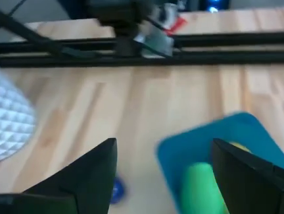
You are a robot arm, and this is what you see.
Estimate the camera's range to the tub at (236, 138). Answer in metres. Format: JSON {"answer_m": 0.29}
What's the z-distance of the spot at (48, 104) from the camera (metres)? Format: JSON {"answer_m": 0.42}
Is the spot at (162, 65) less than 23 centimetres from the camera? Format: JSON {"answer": false}
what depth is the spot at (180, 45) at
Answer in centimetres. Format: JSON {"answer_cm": 43}
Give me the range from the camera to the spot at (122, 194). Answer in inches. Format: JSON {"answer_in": 11}
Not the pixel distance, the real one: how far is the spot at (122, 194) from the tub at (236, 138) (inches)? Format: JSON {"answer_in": 7}
